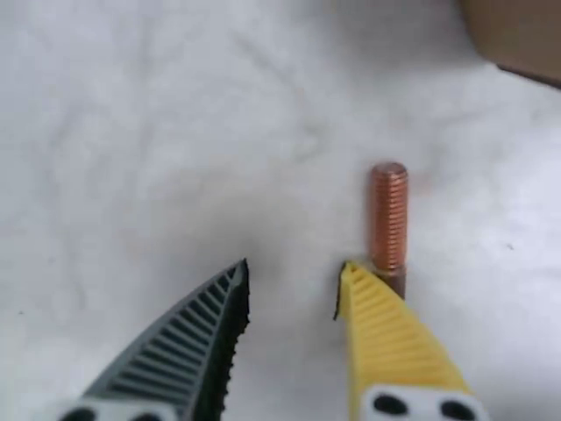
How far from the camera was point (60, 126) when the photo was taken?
0.406 feet

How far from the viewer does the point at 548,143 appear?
0.390 ft

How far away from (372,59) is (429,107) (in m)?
0.02

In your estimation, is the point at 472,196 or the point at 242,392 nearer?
the point at 472,196

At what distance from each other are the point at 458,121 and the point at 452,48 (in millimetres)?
20

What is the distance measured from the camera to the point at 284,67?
114 millimetres

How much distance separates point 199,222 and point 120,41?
5.9 centimetres

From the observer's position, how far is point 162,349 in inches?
3.64

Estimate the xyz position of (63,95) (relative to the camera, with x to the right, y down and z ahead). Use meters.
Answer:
(-0.066, -0.036, 0.120)

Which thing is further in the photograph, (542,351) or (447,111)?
(542,351)

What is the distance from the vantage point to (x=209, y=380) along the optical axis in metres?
0.09

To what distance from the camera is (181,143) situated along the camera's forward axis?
0.12 meters

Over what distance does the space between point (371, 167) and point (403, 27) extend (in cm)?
4.0

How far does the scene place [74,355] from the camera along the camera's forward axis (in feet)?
0.52

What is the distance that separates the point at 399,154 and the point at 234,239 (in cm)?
6.1

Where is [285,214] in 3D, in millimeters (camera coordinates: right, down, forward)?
(1, 1, 132)

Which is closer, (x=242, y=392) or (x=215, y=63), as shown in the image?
(x=215, y=63)

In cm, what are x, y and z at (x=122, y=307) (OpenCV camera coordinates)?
(-6.0, 3.6, 14.9)

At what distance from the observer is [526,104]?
0.374 feet

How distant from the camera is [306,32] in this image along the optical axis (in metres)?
0.11

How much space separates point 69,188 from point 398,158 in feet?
0.35
